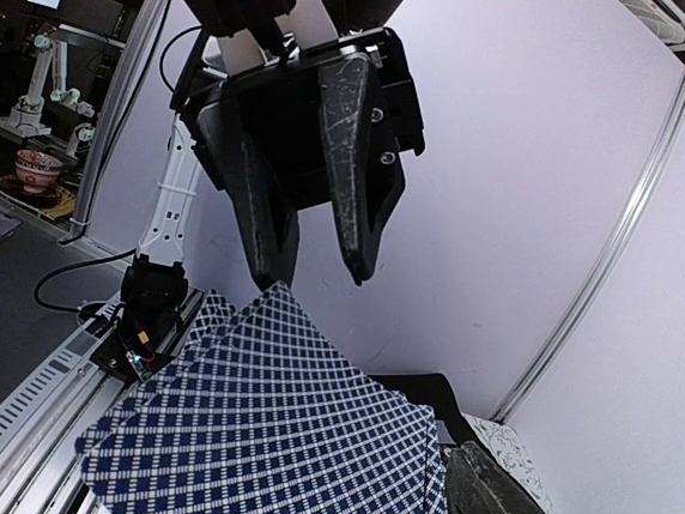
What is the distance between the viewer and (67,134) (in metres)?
1.07

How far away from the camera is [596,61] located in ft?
2.09

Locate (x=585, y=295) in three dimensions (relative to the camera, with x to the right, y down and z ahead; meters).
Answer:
(0.525, 0.083, 0.775)

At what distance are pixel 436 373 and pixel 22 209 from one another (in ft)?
3.13

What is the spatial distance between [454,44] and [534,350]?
65.9 centimetres

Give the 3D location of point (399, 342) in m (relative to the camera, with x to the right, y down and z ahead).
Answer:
(0.117, 0.174, 0.820)

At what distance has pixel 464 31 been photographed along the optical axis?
628 mm

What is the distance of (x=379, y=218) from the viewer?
0.14 m

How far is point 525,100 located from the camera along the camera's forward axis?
0.67 metres

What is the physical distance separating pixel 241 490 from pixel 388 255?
0.70 metres

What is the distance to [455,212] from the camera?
28.92 inches

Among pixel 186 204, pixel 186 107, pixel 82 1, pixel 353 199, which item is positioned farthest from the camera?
pixel 82 1

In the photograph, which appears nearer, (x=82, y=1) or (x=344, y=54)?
(x=344, y=54)

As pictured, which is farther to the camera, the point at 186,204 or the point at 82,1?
the point at 82,1

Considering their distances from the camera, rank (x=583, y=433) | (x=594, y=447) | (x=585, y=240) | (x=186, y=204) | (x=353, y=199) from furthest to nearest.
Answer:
(x=585, y=240), (x=583, y=433), (x=594, y=447), (x=186, y=204), (x=353, y=199)

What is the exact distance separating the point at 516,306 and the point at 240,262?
1.863 ft

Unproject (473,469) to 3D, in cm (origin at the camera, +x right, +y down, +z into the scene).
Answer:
(2.8, 4.6, 7.7)

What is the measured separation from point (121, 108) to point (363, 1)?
63.5 cm

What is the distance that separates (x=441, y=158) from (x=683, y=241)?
0.50 metres

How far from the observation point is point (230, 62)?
0.16 metres

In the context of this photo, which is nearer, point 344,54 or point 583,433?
point 344,54

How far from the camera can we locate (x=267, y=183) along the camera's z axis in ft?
0.49

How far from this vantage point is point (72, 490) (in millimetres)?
300
